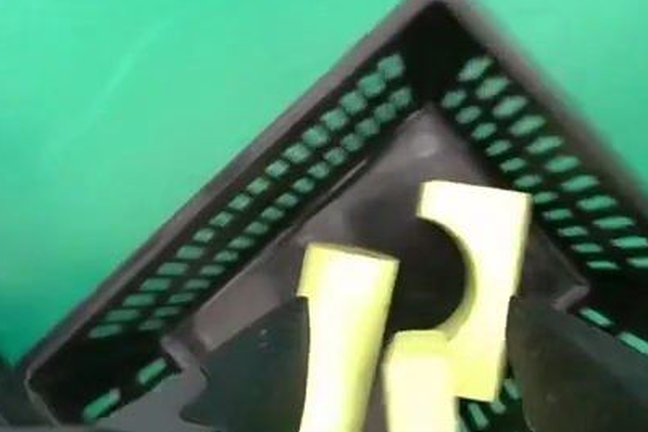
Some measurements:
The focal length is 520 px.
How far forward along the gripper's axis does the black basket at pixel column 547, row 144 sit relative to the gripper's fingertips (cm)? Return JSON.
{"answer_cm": 4.5}
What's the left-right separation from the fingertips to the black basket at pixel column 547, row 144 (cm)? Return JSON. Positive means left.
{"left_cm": -4.1}
